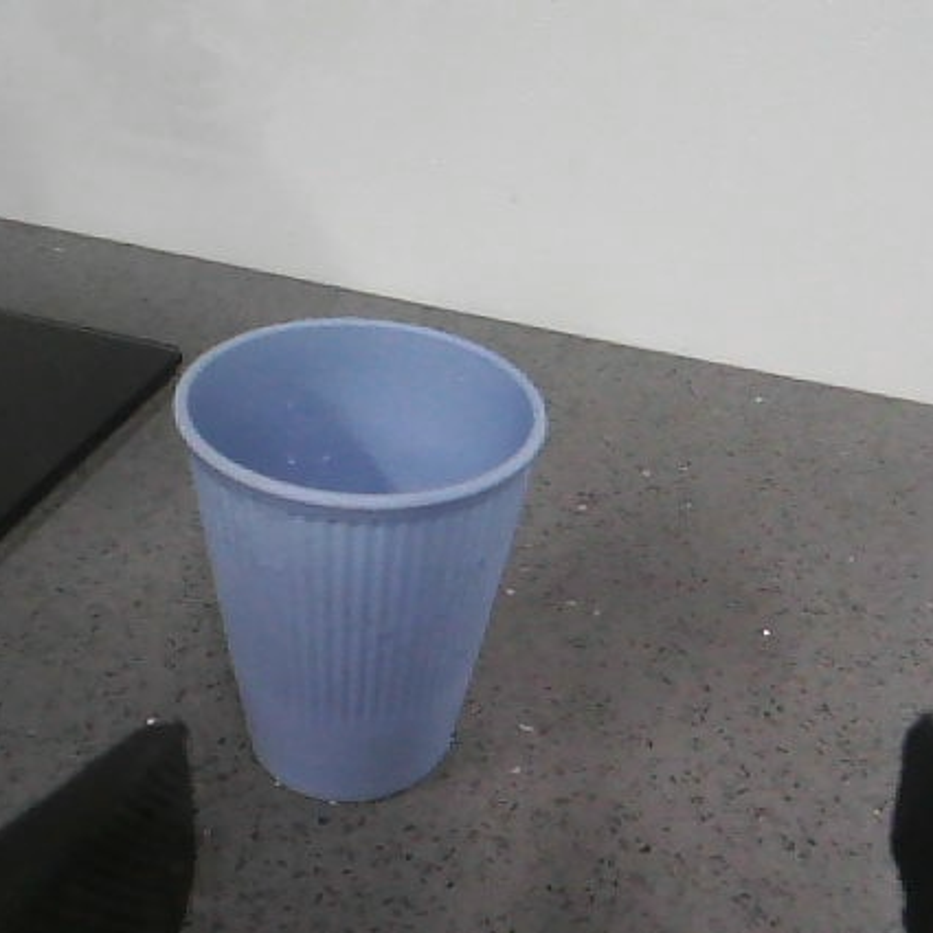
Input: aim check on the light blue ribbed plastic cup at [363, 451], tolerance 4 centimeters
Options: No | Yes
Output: No
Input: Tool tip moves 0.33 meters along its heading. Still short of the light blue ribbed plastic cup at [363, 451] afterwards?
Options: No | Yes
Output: No
